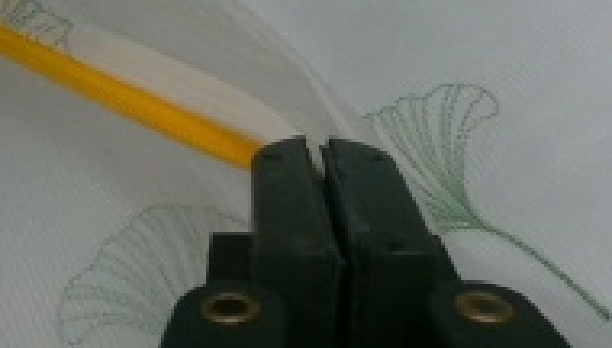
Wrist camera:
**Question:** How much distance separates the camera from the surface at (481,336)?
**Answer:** Approximately 0.070m.

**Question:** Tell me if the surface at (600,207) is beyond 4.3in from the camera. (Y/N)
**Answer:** Y.

